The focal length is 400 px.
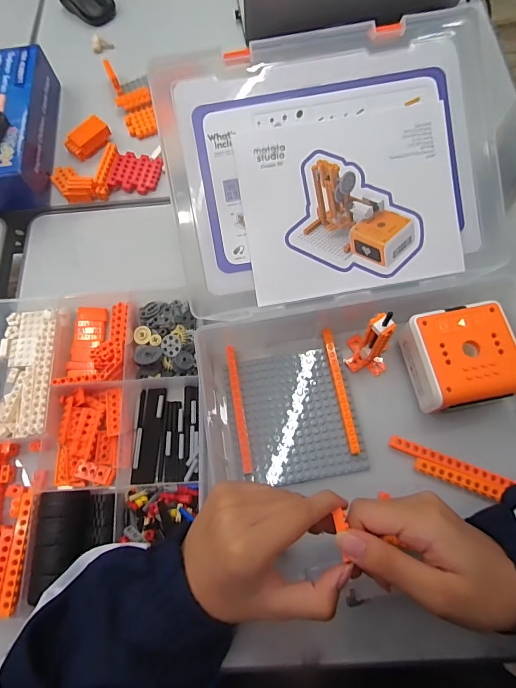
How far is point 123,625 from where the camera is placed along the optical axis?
26.4 centimetres

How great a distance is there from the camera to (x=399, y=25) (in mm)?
359

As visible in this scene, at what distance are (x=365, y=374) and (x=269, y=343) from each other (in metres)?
0.105

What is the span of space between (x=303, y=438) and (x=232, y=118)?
31.1cm

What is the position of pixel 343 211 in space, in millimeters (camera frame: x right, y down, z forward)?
(80, -125, 373)

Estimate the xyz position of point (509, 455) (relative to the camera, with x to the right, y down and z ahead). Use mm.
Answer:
(243, 108, 383)

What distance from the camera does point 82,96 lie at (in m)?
0.576

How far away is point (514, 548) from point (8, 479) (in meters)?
0.421

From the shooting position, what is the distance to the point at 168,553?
275 millimetres

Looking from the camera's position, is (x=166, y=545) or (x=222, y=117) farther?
(x=222, y=117)

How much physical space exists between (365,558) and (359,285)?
0.763 ft

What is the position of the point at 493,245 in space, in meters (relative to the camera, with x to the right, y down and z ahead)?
(0.227, -0.095, 0.383)

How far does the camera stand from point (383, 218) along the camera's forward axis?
37.5 centimetres

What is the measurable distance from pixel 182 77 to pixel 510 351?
387mm

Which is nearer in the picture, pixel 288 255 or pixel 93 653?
pixel 93 653

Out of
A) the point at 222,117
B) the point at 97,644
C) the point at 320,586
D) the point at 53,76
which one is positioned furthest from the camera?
the point at 53,76

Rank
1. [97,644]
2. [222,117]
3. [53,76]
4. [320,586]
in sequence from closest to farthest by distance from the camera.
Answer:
[320,586]
[97,644]
[222,117]
[53,76]

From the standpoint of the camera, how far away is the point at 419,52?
367mm

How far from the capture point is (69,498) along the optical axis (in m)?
0.352

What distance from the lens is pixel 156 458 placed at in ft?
1.274

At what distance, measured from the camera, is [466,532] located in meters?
0.242

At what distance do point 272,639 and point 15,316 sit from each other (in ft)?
1.346

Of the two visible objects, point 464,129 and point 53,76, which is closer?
point 464,129
